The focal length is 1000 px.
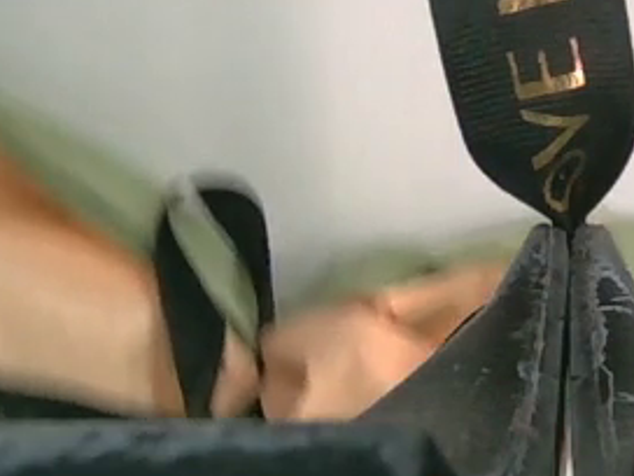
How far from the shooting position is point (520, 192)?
0.139 meters

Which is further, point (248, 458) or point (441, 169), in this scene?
point (441, 169)

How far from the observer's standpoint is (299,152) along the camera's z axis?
0.449 metres

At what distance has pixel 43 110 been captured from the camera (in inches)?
18.97

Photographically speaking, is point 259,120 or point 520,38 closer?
point 520,38

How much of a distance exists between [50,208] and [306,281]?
10.7 centimetres

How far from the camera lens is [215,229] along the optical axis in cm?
41.1

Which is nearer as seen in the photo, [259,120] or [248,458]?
[248,458]

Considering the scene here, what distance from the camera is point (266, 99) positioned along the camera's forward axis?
45.3cm

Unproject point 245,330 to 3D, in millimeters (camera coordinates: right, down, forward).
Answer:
(-23, 32, 389)

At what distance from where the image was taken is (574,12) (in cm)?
11.9

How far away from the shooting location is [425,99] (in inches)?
16.88

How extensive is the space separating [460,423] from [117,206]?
1.147 ft

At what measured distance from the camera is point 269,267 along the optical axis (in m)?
0.419

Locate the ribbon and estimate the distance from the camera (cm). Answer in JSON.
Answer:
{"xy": [530, 15], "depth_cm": 12.1}

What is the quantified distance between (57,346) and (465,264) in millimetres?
146

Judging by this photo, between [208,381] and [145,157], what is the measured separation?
0.130m

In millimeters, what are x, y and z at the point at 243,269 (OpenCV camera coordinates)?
(-25, 11, 406)
